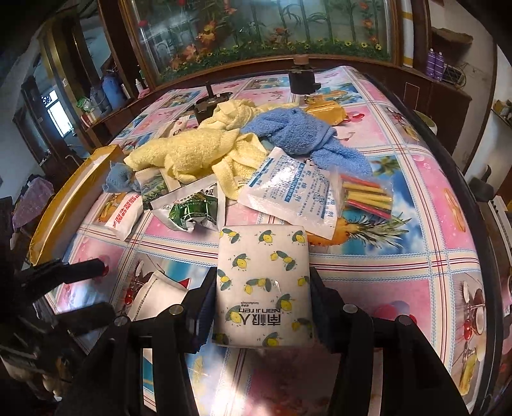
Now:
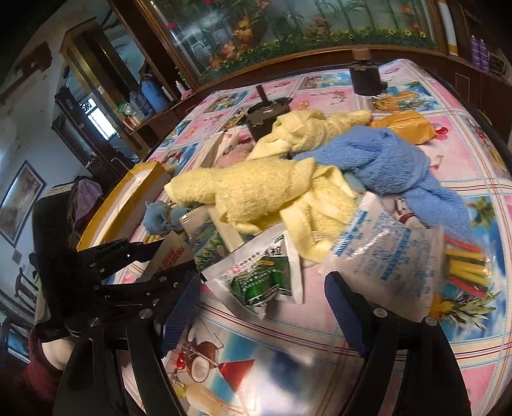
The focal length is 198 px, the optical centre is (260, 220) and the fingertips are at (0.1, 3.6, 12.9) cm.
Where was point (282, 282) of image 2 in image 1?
[210, 212]
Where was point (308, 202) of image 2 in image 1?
[232, 157]
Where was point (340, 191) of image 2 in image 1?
[256, 149]
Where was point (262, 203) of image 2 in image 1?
[198, 156]
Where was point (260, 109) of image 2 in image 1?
[206, 101]
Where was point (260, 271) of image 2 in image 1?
[195, 199]
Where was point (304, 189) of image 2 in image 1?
[230, 148]
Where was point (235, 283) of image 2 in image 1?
[174, 208]
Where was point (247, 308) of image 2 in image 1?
[181, 226]
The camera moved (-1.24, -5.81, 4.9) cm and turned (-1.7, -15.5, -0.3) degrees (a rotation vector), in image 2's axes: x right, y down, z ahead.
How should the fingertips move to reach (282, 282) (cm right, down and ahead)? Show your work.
Same point in image 1: (210, 212)
Lens distortion: small
With the camera's turn undone = (210, 212) rotated by (1.7, 15.5, 0.3) degrees = (265, 206)
Disparity in y = 206 - 282 = -76 px
Pixels from centre = 206 - 220 = -14 px
Depth = (focal length * move down - pixels from centre * move ahead) / disparity = (198 * (-5.81) - (-14) * 4.9) / (-76) = (-1150.38 - (-68.6)) / (-76) = -1081.78 / (-76) = 14.2 cm
Right of the camera ≈ 1.6 cm
Down from the camera ≈ 4.7 cm
From the fingertips = (right, down, depth) - fingertips = (1.6, 4.7, 14.2) - (0.1, 3.6, 12.9) = (1.5, 1.1, 1.3) cm
Would closing now pinch that exact spot? maybe
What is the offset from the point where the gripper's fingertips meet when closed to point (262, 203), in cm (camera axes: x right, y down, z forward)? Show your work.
Same point in image 1: (198, 156)
Lens distortion: too large to triangulate
Depth ≈ 14.5 cm
Right of the camera = (x - centre x) * depth / focal length = (262 - 260) * 14.5 / 198 = 0.1 cm
Down from the camera = (y - centre y) * depth / focal length = (203 - 220) * 14.5 / 198 = -1.2 cm
From the fingertips = (right, down, depth) - fingertips = (0.1, -1.2, 14.5) - (0.1, 3.6, 12.9) = (0.0, -4.8, 1.6) cm
Would closing now pinch that exact spot? no
